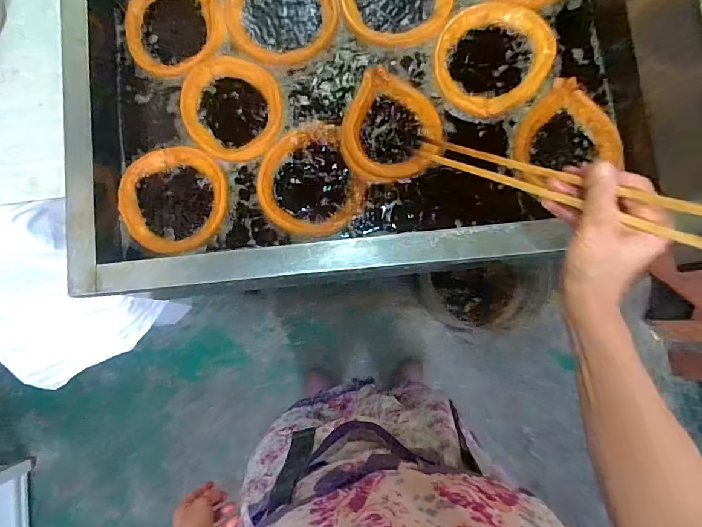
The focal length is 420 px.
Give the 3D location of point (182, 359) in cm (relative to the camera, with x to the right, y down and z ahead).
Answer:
(-57.9, 33.0, 136.7)

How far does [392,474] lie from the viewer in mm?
268

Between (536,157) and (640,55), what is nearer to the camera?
(640,55)

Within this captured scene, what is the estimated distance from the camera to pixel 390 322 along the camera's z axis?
1391 mm

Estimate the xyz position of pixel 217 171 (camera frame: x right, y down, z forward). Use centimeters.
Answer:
(-20.9, -14.2, 63.7)

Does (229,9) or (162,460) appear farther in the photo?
(162,460)

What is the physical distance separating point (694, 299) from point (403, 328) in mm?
748

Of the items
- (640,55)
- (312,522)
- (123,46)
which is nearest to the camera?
(312,522)

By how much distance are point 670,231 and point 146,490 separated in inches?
64.33

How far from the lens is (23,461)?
1.303 m

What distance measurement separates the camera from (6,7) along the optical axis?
662 mm

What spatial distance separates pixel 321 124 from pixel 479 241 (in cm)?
30.0

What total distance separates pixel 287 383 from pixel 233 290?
1.197 feet

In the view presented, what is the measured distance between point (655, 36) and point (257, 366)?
49.11 inches

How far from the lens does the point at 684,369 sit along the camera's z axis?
1270mm

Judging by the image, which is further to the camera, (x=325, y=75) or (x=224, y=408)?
(x=224, y=408)

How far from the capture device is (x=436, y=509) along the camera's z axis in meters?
0.242

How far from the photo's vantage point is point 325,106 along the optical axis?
65.7 cm

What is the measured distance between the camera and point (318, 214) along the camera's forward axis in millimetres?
633

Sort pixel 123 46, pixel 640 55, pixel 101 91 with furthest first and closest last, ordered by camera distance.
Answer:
pixel 123 46
pixel 101 91
pixel 640 55

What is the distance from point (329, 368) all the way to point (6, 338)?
0.899m

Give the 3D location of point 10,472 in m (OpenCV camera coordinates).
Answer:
(-1.143, 0.703, 1.277)

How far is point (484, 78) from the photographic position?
66.0cm
